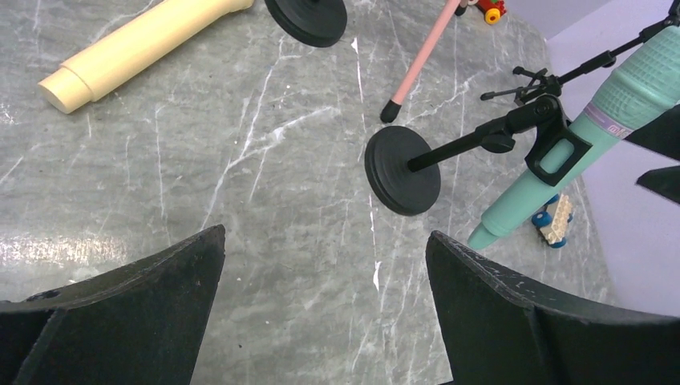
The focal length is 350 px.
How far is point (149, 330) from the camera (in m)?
0.09
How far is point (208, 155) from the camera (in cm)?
30.8
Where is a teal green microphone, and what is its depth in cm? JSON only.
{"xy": [638, 94], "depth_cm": 23.3}
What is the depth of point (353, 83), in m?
0.43
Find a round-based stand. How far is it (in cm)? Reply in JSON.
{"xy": [406, 188], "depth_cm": 41.4}
